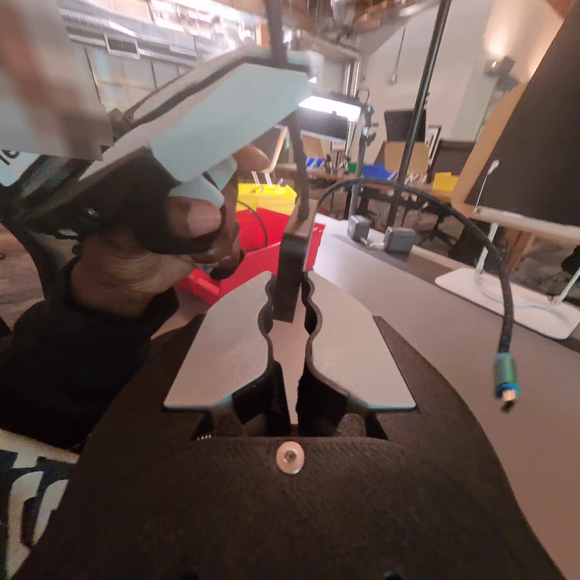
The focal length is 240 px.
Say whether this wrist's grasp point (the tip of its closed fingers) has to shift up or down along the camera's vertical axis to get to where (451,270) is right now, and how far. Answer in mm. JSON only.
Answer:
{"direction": "up", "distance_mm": 40}

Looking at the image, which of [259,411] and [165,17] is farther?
[165,17]

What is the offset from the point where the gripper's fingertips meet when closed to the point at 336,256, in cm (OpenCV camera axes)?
(12.6, -8.3, 50.8)

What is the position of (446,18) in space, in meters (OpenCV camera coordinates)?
(0.761, -1.326, 1.187)

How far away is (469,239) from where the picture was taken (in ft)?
6.239

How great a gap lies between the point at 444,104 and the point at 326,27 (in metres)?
2.422

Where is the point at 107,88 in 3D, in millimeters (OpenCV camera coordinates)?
(-3463, -3824, 4622)

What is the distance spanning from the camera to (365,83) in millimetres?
4936

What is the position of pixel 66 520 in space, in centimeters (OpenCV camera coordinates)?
(-4.1, 4.2, 4.4)

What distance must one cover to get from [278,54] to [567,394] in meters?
0.475

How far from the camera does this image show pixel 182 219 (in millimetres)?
104

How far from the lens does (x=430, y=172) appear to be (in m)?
2.527

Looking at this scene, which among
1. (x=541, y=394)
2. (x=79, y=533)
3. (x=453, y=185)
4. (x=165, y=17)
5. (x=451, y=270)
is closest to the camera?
(x=79, y=533)

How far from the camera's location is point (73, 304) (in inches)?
6.93

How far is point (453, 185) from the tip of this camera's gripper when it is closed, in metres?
2.146

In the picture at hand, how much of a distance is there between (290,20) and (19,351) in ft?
19.523

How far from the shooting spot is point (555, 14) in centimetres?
404.1

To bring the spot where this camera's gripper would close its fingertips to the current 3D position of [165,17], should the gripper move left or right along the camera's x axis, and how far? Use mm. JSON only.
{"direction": "left", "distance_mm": 2265}

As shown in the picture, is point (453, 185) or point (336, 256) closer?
point (336, 256)

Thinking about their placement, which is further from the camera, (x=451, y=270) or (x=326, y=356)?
(x=451, y=270)

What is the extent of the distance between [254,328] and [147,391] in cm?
3.6

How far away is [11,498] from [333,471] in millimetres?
231

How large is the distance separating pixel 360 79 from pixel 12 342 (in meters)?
6.695

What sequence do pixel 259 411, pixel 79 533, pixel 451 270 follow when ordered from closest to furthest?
pixel 79 533, pixel 259 411, pixel 451 270

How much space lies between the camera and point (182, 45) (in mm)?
4734

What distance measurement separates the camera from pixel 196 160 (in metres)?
0.085

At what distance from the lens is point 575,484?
22.5cm
